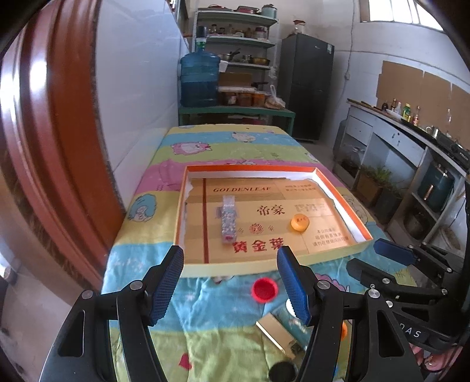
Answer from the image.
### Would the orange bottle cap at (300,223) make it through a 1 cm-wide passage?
no

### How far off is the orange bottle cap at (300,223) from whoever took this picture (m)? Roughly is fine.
approx. 0.28 m

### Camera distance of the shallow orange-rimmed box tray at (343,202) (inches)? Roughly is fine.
approx. 12 in

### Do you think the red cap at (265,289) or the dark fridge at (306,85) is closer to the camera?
the red cap

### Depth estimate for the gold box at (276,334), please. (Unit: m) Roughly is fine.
approx. 0.14 m

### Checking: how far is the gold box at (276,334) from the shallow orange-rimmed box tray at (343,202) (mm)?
approx. 271 mm

